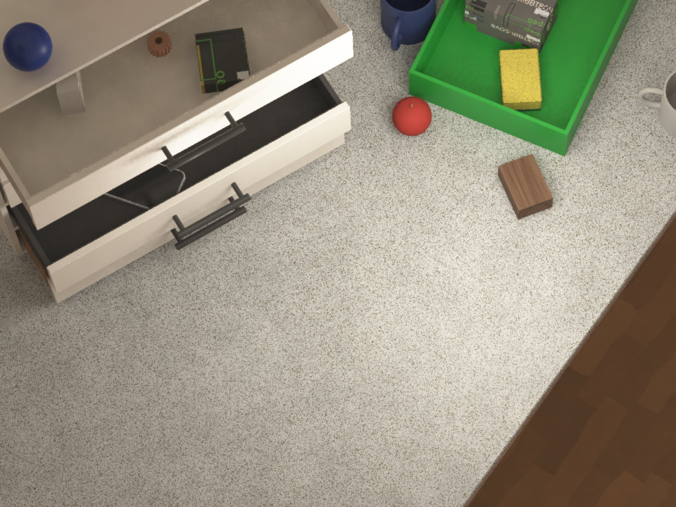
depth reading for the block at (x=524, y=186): 12.4 feet
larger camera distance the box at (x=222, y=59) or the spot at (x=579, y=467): The spot at (x=579, y=467)
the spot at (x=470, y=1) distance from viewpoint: 12.6 feet
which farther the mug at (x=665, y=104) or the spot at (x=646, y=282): The spot at (x=646, y=282)
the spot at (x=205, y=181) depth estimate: 11.9 feet
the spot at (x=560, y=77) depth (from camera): 12.7 feet
